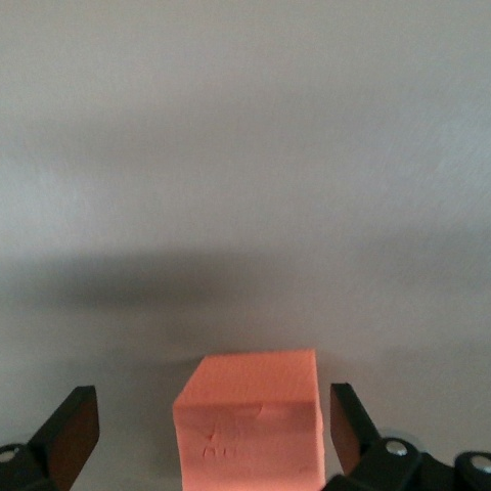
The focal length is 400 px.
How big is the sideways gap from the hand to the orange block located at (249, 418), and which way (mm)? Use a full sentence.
The left-right offset of the orange block located at (249, 418) with respect to the end effector is 14 millimeters to the right.
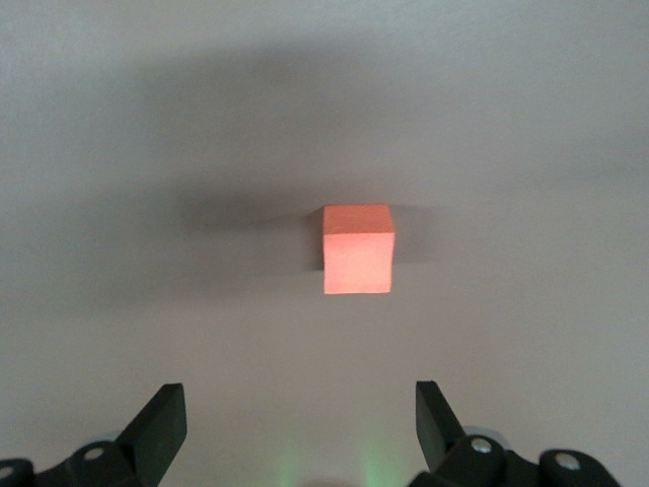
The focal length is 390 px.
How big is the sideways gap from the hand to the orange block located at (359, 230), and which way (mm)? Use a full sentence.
The left-right offset of the orange block located at (359, 230) with respect to the end effector is 40 millimeters to the right.
